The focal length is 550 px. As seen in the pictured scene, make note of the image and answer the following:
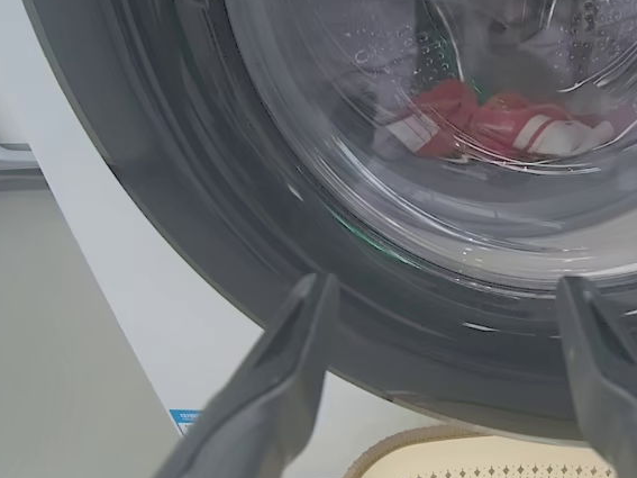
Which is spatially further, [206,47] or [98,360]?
[98,360]

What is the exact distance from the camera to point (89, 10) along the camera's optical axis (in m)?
0.266

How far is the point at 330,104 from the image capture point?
0.338m

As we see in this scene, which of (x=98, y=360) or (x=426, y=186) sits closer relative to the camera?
(x=426, y=186)

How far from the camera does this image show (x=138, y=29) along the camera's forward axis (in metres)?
0.280

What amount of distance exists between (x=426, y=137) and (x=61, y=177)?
22.5cm

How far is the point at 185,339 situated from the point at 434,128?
0.783 ft

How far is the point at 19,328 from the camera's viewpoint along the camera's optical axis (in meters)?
0.844

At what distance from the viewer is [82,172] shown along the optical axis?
36.4 centimetres

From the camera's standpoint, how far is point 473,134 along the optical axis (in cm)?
36.5

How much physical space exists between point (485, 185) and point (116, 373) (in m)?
0.562

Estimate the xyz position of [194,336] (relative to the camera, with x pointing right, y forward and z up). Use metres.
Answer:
(-0.088, 0.433, -0.073)

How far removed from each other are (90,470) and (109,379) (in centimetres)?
12.8

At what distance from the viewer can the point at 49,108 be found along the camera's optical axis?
0.341 meters

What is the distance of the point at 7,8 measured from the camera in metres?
0.310

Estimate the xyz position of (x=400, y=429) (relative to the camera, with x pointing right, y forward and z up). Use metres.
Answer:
(0.067, 0.451, -0.160)

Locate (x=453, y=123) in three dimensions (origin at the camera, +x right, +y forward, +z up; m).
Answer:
(0.090, 0.365, 0.079)

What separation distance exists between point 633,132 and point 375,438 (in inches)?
12.65

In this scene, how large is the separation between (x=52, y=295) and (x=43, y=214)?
257 mm

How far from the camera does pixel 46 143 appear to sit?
0.357 meters
